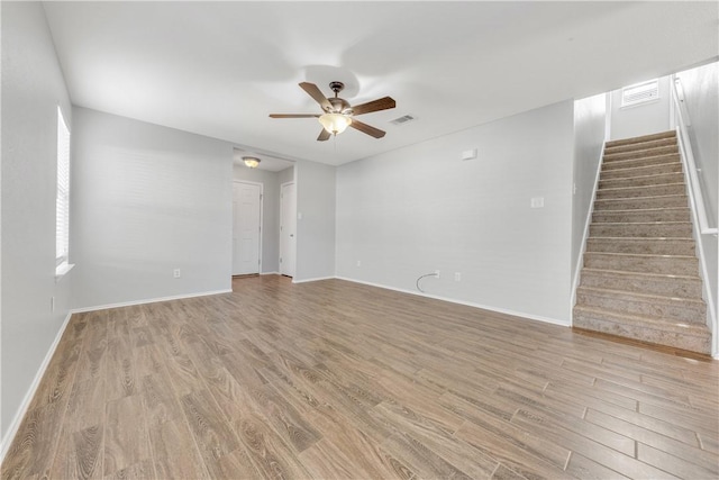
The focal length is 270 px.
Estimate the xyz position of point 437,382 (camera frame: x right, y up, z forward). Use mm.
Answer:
(563, -1028, 1968)

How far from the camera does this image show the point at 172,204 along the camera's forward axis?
4.12 meters

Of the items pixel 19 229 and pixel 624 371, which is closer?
pixel 19 229

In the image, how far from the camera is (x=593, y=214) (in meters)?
3.99

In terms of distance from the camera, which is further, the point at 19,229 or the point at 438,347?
the point at 438,347

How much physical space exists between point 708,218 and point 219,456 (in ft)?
14.9

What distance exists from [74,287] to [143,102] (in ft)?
8.05

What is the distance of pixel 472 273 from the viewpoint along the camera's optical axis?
13.2 feet

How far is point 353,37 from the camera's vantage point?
2168 mm

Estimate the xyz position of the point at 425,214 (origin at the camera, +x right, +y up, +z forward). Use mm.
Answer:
(1114, 438, 4629)

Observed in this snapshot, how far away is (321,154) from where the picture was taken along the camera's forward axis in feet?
17.8

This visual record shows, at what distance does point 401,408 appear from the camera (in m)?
1.67

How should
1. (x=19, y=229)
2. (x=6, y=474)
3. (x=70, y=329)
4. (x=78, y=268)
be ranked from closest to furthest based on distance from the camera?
(x=6, y=474) < (x=19, y=229) < (x=70, y=329) < (x=78, y=268)

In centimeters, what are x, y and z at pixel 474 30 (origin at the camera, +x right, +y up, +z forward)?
(88, 160, 209)

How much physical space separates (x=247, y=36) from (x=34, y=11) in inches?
51.5

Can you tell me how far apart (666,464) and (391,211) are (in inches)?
169

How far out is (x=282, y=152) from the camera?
525 centimetres

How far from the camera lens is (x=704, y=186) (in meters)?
2.87

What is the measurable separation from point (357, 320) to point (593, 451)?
2.28 metres

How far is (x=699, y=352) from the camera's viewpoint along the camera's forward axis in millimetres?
2463

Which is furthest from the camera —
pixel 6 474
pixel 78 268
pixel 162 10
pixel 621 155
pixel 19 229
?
pixel 621 155

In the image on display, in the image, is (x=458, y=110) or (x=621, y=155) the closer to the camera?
(x=458, y=110)

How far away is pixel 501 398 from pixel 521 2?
104 inches
